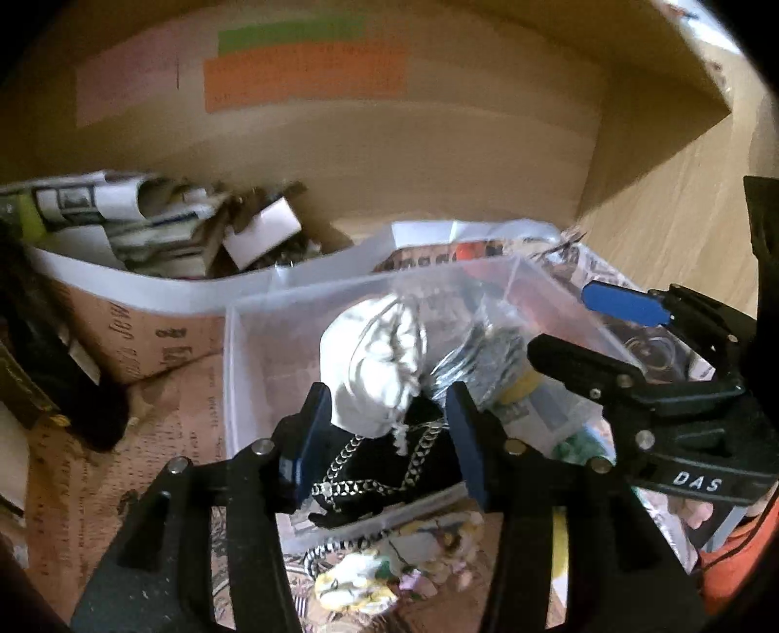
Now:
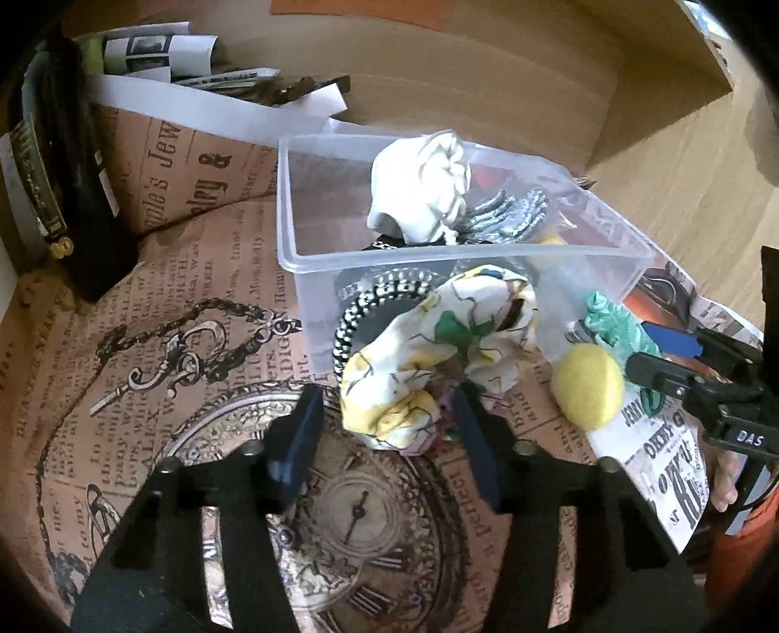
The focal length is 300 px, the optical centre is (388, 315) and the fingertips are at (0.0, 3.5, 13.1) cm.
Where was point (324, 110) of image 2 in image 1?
[278, 233]
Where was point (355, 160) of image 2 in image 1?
[314, 298]
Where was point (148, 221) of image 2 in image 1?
[129, 376]
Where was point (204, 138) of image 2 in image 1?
[153, 318]
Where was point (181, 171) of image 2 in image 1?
[144, 342]
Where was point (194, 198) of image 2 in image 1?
[165, 360]
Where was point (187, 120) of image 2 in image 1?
[132, 301]
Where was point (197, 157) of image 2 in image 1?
[154, 332]
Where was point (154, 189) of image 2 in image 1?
[125, 354]
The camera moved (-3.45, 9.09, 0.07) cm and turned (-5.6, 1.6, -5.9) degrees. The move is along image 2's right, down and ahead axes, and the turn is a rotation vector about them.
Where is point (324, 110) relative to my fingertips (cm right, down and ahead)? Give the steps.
In image 1: (278, 233)
Lens distortion: too large to triangulate
Depth by eye ≈ 23.6 cm
Right of the camera ≈ -6.2 cm
Down from the camera ≈ -19.8 cm
From the fingertips = (right, down, depth) - fingertips = (-6.2, -19.8, 23.6) - (0.0, 3.5, 13.1) = (-6.2, -23.3, 10.5) cm
Between the fingers? no
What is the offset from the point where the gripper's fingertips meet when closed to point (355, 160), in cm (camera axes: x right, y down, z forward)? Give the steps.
In image 1: (314, 298)
Lens distortion: too large to triangulate
Depth by eye ≈ 22.1 cm
Right of the camera ≈ -2.7 cm
Down from the camera ≈ -12.6 cm
From the fingertips = (right, down, depth) - fingertips = (-2.7, -12.6, 22.1) - (0.0, 3.5, 13.1) = (-2.7, -16.1, 9.0) cm
Between the fingers? no
